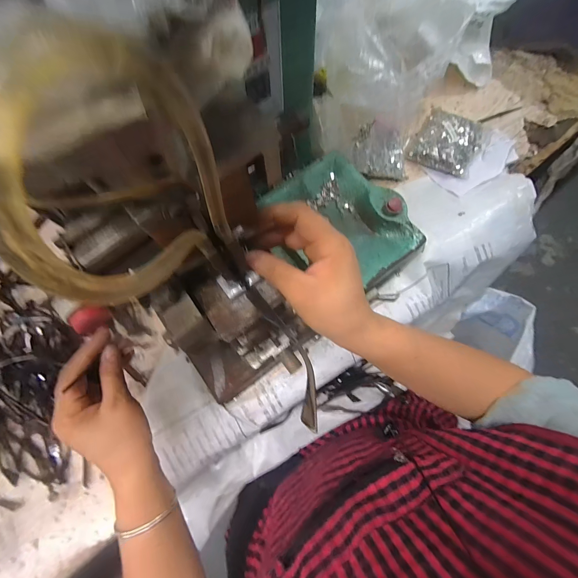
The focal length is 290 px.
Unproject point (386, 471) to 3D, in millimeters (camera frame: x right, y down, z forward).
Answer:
(87, 163, 263)

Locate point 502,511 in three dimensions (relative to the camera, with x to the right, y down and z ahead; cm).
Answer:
(14.7, 15.3, 20.2)

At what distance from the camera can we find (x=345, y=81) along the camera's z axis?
444mm

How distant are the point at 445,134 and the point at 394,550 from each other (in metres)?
0.593

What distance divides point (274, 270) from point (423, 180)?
1.389 feet

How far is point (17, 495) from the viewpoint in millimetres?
377

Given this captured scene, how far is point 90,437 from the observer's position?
0.879ft

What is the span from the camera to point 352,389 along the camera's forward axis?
508 mm

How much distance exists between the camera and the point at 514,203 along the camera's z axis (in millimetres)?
474

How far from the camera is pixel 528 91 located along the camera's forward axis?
0.654m

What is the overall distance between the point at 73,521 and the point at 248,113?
20.04 inches

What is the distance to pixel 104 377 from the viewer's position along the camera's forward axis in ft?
0.943

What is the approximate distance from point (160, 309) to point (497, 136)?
0.675 metres

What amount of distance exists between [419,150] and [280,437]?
542mm

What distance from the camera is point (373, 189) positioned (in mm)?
428

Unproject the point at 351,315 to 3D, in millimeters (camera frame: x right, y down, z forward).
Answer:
(50, 21, 233)

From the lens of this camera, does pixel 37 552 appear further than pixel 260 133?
Yes

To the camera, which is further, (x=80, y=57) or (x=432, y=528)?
(x=432, y=528)

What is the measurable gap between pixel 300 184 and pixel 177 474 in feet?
1.398

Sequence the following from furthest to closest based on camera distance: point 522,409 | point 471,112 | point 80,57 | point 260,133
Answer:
point 471,112 > point 522,409 > point 260,133 > point 80,57

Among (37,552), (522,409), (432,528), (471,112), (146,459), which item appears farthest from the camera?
(471,112)

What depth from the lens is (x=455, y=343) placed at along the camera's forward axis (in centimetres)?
29.2

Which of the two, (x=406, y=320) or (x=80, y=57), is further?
(x=406, y=320)
